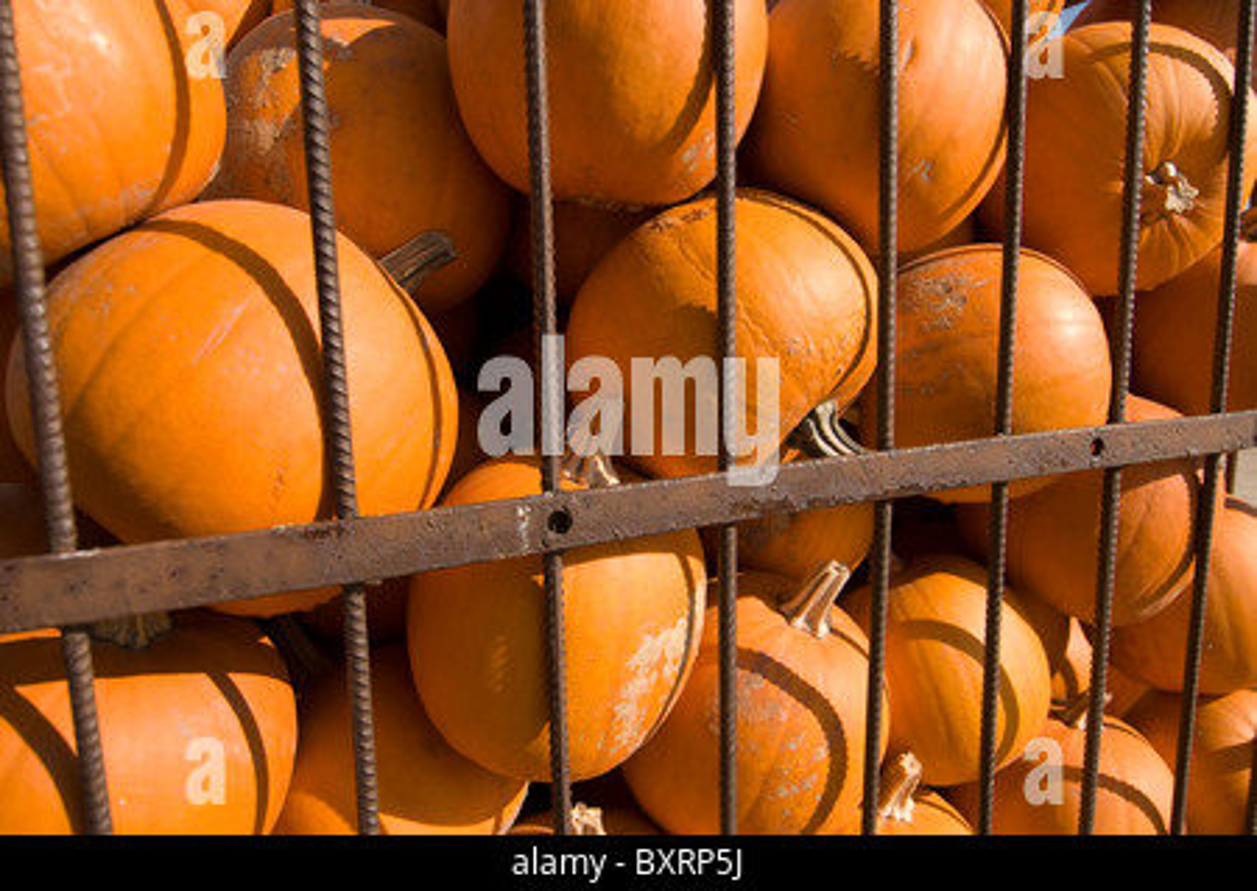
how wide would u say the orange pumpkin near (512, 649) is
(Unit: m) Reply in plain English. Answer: Measured across, the orange pumpkin near (512, 649) comes to 0.247m.
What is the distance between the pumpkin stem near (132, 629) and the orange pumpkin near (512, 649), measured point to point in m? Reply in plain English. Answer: Between the pumpkin stem near (132, 629) and the orange pumpkin near (512, 649), the distance is 0.281m.
